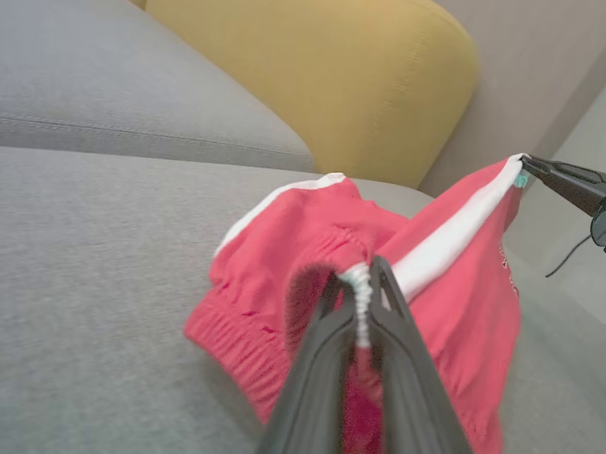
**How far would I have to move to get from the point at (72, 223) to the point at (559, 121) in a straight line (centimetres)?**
Approximately 89.6 centimetres

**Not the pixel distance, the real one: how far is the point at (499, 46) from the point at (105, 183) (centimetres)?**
Approximately 85.7 centimetres

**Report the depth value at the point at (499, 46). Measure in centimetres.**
Approximately 74.2 centimetres

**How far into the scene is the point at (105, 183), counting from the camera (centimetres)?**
Approximately 24.8 centimetres

